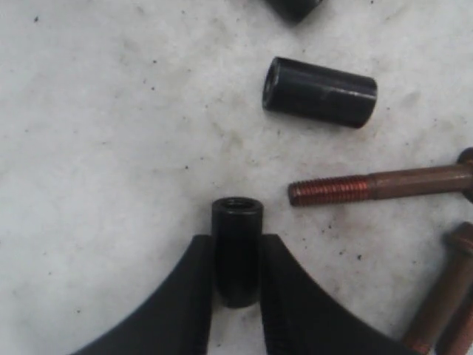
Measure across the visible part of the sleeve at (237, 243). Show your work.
Physical size ≈ 3.6 cm
Edges: (237, 197), (237, 308)
Apparent size = 308 - 197 = 111 px
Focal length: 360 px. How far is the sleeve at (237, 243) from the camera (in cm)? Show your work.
Distance from the camera = focal length × physical size / apparent size = 360 × 3.6 / 111 = 11.7 cm
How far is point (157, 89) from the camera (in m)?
0.123
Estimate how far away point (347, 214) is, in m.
0.136
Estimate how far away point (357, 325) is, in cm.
7.0
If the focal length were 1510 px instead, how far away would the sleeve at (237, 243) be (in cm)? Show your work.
Distance from the camera = focal length × physical size / apparent size = 1510 × 3.6 / 111 = 49.0 cm
